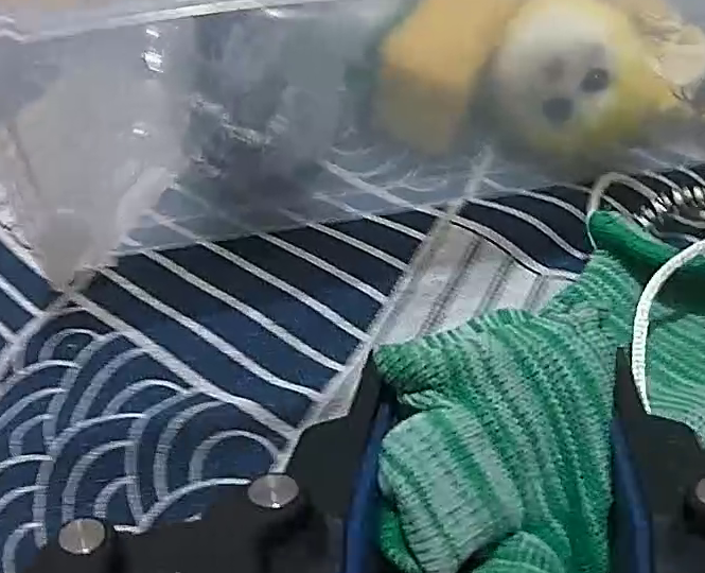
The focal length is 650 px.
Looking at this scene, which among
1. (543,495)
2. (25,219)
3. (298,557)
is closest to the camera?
(298,557)

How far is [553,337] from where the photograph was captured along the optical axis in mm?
106

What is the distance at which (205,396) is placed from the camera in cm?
14.6

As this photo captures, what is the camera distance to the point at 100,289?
0.528ft

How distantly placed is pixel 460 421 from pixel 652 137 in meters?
0.122

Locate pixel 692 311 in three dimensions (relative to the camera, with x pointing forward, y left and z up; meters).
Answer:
(0.122, -0.070, -0.006)

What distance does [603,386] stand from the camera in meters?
0.103

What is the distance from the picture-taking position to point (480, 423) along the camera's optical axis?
101 mm

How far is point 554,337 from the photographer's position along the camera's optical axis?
10.6 centimetres

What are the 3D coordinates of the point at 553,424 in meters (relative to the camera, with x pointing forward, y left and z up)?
(0.101, -0.032, -0.023)

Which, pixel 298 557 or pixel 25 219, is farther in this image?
pixel 25 219

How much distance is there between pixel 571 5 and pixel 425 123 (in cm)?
4.4

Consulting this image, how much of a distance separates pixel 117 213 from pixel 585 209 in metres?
0.128

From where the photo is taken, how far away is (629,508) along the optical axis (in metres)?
0.079

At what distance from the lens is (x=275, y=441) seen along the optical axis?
142 millimetres

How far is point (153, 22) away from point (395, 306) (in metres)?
0.087

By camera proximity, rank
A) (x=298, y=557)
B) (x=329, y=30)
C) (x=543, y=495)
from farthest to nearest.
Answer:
(x=329, y=30), (x=543, y=495), (x=298, y=557)

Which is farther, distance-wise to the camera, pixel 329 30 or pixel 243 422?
pixel 243 422

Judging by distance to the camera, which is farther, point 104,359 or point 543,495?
point 104,359

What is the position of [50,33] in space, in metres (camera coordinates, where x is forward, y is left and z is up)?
(0.105, 0.058, 0.043)

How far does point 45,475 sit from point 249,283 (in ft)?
0.228

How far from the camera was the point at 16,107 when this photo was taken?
0.116 meters
